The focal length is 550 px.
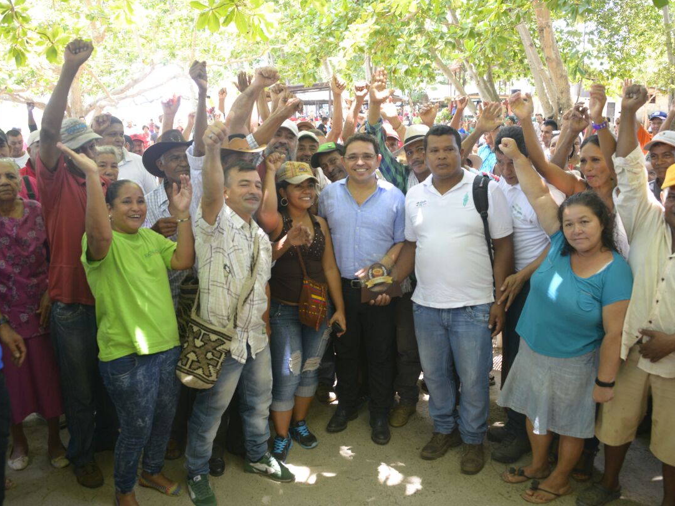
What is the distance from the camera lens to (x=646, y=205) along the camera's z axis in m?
3.19

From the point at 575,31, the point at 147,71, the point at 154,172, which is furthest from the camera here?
the point at 147,71

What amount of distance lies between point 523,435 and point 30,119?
21.2 feet

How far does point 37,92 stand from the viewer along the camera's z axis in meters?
16.8

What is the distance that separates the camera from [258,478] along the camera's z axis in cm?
380

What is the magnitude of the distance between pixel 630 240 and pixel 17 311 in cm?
391

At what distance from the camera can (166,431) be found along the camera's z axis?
3394 mm

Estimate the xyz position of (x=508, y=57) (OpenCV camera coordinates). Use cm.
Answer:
(348, -398, 1109)

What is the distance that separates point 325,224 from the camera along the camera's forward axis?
4.15 m

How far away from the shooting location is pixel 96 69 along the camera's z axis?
18.8 m

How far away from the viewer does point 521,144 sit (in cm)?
405

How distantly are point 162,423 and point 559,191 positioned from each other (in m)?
3.10

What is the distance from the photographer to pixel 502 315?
3826 mm

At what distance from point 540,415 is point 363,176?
2.06m

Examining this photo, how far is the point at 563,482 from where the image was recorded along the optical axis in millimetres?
3512

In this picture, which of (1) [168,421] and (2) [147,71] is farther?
(2) [147,71]

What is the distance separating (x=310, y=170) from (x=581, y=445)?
8.46 ft

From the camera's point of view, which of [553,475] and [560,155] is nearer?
[553,475]

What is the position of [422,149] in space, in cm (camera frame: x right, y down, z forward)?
(73, -88, 463)

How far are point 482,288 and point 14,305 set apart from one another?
3.12 meters

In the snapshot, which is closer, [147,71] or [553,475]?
[553,475]

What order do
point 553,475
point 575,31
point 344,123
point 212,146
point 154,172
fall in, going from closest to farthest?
point 212,146 → point 553,475 → point 154,172 → point 344,123 → point 575,31

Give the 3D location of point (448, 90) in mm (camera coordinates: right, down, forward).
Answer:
(7762, -11352, 38121)
